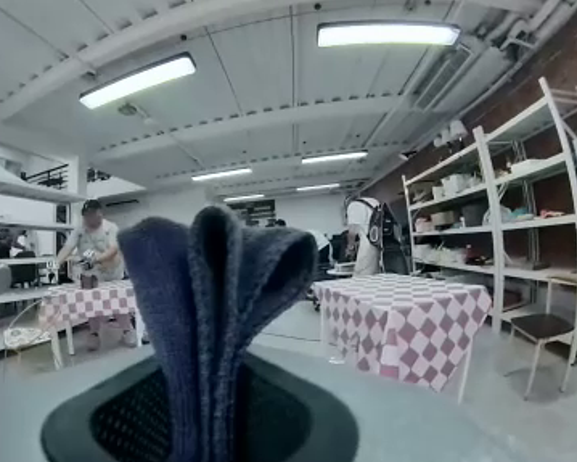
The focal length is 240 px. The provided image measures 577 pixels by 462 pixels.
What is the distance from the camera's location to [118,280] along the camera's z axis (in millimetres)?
2019

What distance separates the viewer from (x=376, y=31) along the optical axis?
1579 millimetres

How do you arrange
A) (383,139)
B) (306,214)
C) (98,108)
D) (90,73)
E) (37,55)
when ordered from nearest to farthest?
(37,55) → (90,73) → (98,108) → (383,139) → (306,214)

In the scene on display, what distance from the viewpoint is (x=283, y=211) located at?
6023 millimetres

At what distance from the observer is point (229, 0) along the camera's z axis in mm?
1303

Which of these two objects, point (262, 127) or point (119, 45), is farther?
point (262, 127)

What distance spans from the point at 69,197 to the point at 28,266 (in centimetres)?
112.5

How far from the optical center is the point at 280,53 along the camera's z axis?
2180 mm

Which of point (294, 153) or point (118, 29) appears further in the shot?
point (294, 153)

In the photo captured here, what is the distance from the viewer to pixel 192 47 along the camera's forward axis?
1779mm

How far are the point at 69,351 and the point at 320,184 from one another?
213.55 inches

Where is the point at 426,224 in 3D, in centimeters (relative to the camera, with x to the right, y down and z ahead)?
(223.2, -8.9, 395.7)

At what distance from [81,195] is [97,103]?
1615mm

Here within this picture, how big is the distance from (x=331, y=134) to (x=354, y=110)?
1.053m

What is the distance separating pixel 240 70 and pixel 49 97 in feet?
7.354

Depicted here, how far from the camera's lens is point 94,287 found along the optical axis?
1.543 metres

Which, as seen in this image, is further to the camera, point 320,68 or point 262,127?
point 262,127

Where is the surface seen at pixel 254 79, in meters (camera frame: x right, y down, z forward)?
(-0.293, -1.730, 2.515)

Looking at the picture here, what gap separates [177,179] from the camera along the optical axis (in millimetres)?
4706

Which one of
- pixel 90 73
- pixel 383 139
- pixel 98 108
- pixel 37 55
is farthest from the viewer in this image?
pixel 383 139

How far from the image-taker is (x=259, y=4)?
4.435 ft

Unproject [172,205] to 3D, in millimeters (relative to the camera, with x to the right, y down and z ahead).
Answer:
(-2530, -579, 4918)

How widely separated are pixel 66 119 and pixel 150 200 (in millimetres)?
2888
